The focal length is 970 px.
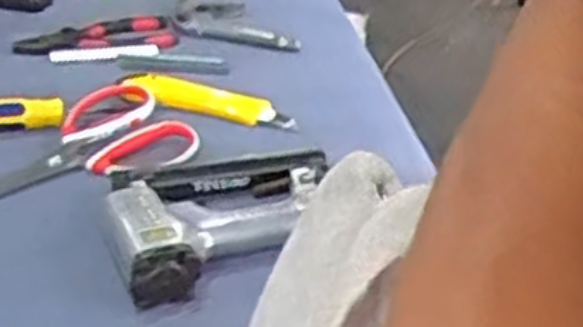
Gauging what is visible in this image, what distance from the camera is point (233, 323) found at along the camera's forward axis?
25.59 inches

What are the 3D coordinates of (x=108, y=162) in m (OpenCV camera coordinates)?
(-0.149, -0.001, 0.790)

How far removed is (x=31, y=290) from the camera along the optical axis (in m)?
0.643

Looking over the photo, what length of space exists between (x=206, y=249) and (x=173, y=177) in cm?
9.5

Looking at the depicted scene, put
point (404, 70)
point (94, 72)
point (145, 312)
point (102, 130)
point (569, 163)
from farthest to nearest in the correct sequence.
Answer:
1. point (404, 70)
2. point (94, 72)
3. point (102, 130)
4. point (145, 312)
5. point (569, 163)

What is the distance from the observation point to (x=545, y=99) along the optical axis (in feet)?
0.898

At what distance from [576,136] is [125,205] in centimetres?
47.3

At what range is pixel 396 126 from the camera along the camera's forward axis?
0.898m

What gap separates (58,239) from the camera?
0.678m

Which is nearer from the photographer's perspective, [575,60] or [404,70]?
[575,60]

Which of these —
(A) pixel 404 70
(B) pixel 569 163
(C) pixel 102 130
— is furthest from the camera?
(A) pixel 404 70

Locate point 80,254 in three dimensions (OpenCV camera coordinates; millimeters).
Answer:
(-145, 62, 670)

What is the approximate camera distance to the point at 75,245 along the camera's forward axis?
2.216 feet

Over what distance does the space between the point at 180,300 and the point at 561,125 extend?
0.437 m

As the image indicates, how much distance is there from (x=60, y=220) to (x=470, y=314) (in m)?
0.493

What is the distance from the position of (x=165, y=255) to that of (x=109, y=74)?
318mm

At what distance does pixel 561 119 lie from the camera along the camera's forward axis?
269 millimetres

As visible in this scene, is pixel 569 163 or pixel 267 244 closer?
pixel 569 163

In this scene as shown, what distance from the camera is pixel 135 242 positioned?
681mm

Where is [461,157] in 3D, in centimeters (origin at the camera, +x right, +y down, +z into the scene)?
(5.1, -0.2, 28.9)

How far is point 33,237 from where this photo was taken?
682 mm

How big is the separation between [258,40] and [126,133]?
0.236 metres

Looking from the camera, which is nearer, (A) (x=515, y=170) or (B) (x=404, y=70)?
(A) (x=515, y=170)
